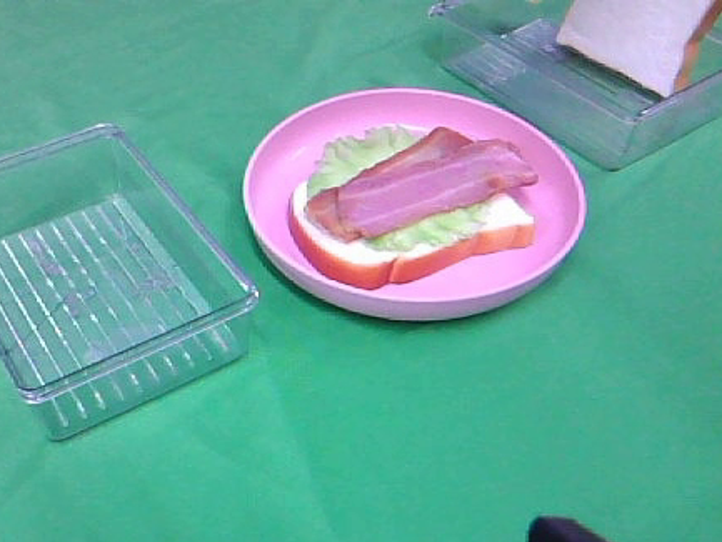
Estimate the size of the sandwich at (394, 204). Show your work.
Actual size ≈ 15.6 cm
Edges: (292, 234), (528, 165)
Size in pixels = √((528 - 292)² + (234 - 165)²) = 246 px
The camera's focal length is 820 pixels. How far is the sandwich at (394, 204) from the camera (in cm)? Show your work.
Depth = focal length × actual size / size in pixels = 820 × 15.6 / 246 = 52.0 cm
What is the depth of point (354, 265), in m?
0.485
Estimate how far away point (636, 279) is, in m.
0.502
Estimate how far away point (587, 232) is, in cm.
52.9
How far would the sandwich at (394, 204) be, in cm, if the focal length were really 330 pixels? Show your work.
Depth = focal length × actual size / size in pixels = 330 × 15.6 / 246 = 20.9 cm
